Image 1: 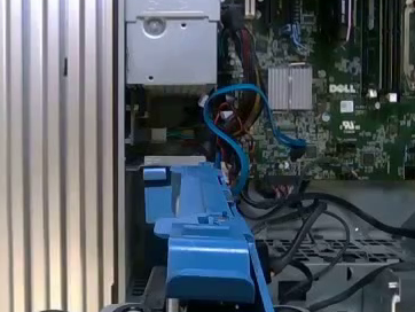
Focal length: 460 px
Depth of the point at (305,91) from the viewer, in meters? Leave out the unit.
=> 0.462
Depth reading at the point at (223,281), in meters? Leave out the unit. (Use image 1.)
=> 0.109
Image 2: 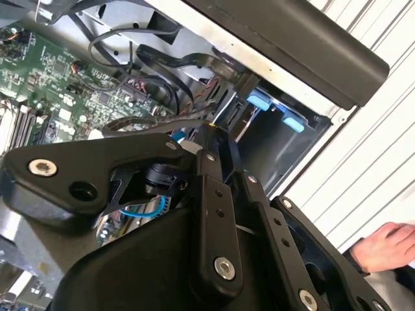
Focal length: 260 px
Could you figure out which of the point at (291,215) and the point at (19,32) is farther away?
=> point at (19,32)
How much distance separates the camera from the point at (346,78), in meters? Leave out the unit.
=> 0.160
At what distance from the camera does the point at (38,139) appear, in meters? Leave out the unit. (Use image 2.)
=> 0.335
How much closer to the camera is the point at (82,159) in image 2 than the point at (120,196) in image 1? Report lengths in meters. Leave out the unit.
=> 0.229
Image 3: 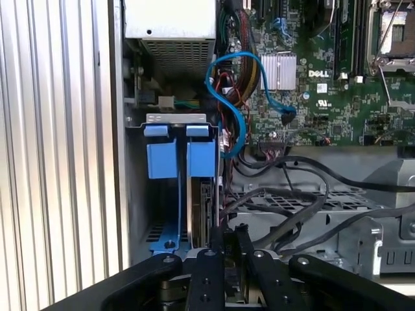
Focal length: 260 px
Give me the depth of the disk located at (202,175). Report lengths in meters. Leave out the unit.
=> 0.194
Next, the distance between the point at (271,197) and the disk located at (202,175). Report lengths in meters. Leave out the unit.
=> 0.154
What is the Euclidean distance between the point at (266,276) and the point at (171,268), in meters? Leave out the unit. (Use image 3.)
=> 0.037
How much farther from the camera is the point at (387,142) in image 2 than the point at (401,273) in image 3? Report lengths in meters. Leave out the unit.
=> 0.088
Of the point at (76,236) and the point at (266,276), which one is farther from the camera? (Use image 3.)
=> point at (76,236)
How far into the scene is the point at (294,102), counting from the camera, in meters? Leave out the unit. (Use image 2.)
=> 0.177
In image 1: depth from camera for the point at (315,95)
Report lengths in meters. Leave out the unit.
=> 0.470
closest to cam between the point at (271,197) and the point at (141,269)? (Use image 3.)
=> point at (141,269)
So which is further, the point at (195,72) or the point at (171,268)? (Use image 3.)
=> point at (195,72)
